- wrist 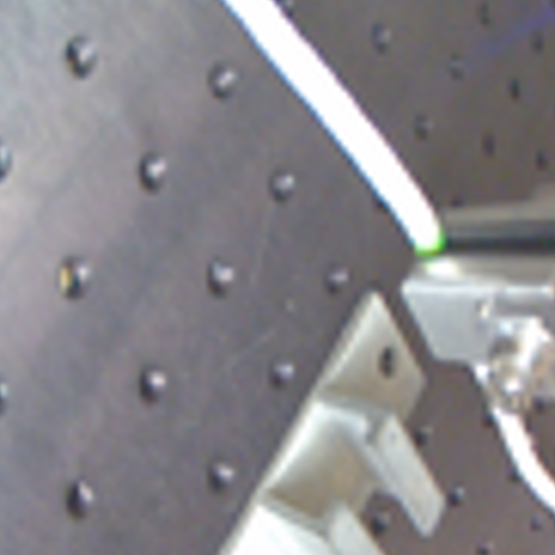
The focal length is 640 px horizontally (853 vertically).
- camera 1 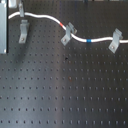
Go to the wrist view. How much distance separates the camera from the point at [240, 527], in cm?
14.5 centimetres

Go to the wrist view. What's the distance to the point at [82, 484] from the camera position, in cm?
12.4 centimetres

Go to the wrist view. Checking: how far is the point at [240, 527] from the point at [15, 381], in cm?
5.8 centimetres

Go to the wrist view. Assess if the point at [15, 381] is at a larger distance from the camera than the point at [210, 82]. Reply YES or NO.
NO

